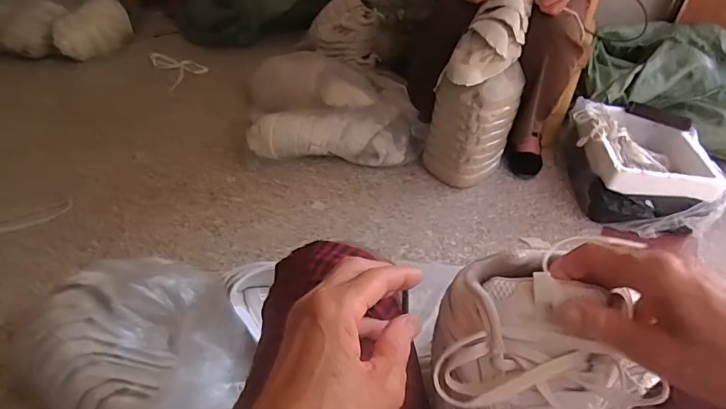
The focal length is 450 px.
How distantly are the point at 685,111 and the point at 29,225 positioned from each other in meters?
1.710

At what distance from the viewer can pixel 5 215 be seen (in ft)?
3.403

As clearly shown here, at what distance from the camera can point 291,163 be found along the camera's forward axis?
1.229 meters

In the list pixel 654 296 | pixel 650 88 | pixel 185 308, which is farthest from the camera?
pixel 650 88

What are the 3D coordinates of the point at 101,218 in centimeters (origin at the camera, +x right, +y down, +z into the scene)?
(-59.8, 3.2, 103.1)

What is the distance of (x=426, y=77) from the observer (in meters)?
1.177

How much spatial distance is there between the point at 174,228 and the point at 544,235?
0.871 metres

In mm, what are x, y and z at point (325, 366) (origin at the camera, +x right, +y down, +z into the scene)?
(-19, 84, 232)

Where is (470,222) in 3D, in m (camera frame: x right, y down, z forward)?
(0.265, 0.044, 1.115)

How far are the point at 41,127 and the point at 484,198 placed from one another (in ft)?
4.253

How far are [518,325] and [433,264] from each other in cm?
72.4

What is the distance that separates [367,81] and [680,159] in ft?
2.852

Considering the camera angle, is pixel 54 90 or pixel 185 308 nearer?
pixel 185 308

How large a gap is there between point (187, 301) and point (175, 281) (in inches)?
1.61

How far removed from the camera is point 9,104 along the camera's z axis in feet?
4.614

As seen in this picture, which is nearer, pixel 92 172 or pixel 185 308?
pixel 185 308

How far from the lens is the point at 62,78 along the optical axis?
1.536 metres

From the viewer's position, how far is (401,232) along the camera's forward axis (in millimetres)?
1071

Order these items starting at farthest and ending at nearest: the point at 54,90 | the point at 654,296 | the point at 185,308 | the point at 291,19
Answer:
the point at 291,19 → the point at 54,90 → the point at 185,308 → the point at 654,296

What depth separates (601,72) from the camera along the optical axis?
1.377 meters

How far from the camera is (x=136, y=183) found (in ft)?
3.718

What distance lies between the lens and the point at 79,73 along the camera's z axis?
1563 mm

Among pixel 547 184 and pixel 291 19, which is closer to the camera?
pixel 547 184
